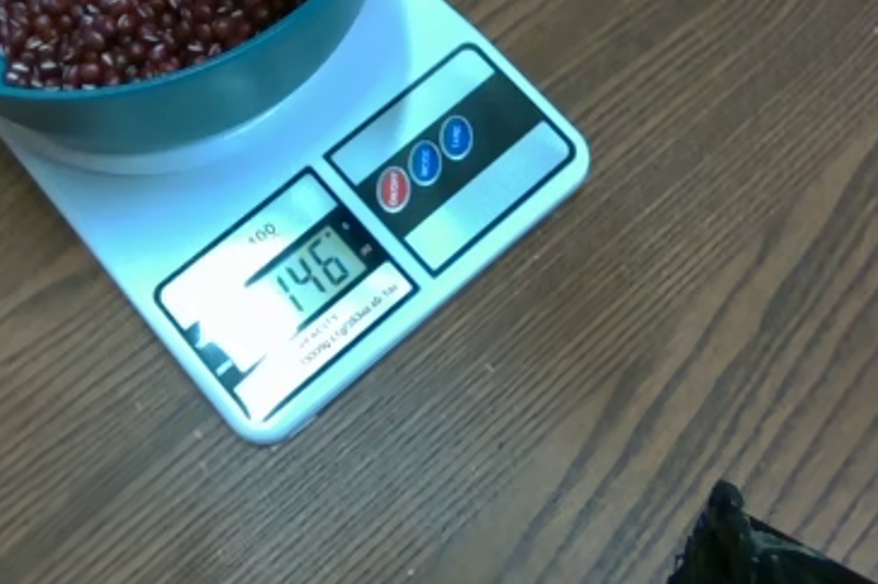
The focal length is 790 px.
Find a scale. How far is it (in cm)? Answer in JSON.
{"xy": [285, 237], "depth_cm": 25.7}
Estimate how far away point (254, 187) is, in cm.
26.3
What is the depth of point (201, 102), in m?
0.20
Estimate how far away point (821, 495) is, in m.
0.24
